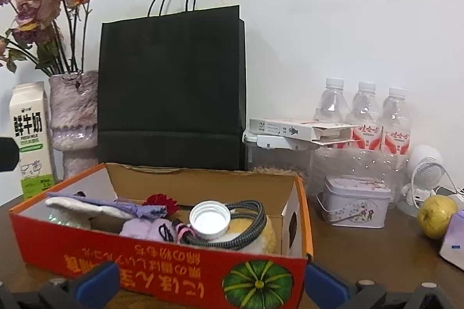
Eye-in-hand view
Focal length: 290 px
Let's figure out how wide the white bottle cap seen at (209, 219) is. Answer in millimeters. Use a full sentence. The span of the white bottle cap seen at (209, 219) from edge to edge is 44 millimeters.
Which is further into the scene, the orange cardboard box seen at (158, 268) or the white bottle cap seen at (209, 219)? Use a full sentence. Between the orange cardboard box seen at (158, 268) and the white bottle cap seen at (209, 219), the object deeper in the scene is the white bottle cap.
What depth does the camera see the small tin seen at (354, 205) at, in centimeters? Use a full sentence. From where the picture was taken, the small tin seen at (354, 205) is about 39.8 centimeters away.
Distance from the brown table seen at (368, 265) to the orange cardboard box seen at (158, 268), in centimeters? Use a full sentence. The vector from the orange cardboard box seen at (158, 268) to the brown table seen at (368, 265) has a length of 24.9 centimeters.
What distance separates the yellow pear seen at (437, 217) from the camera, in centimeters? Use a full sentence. From the viewpoint of this photo, the yellow pear seen at (437, 217) is 33.1 centimeters away.
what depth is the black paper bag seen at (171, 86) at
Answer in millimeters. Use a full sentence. From the viewpoint of this photo, the black paper bag seen at (171, 86) is 428 millimeters away.
